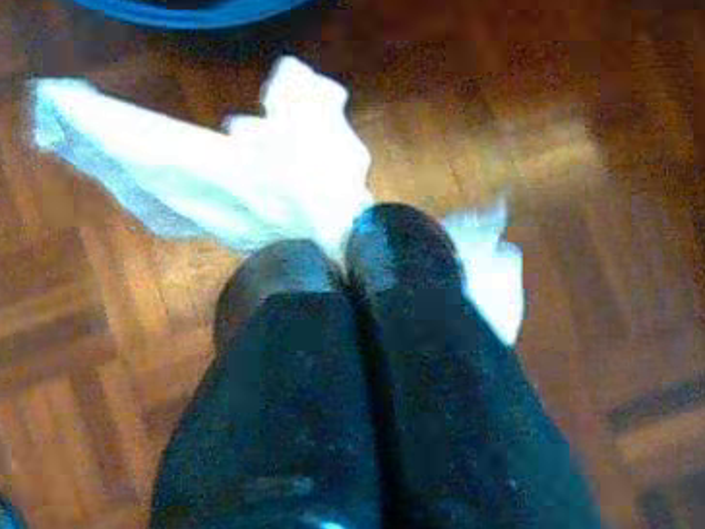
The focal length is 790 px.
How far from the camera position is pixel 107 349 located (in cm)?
64.8

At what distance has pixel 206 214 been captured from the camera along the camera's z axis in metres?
0.103

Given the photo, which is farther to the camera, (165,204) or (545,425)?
(165,204)

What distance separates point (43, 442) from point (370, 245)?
629mm

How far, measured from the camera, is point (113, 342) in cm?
64.8

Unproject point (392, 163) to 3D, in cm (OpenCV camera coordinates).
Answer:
(3.2, -8.3, 66.2)

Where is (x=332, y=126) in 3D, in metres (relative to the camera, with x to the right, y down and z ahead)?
(-0.003, -0.019, 0.109)

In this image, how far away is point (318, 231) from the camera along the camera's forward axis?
9.9 centimetres

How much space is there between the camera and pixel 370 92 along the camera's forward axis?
2.184ft

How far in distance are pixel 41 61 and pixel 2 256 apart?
0.171 m

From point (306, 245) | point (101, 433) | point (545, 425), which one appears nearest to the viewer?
point (545, 425)

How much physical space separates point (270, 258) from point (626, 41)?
0.644 metres

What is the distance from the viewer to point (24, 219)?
0.658 m

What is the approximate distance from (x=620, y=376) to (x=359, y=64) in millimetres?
338

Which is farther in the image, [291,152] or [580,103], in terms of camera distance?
[580,103]

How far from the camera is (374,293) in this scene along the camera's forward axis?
77 millimetres

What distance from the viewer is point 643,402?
647 millimetres

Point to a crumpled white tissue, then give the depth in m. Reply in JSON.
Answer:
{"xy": [243, 165], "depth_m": 0.102}
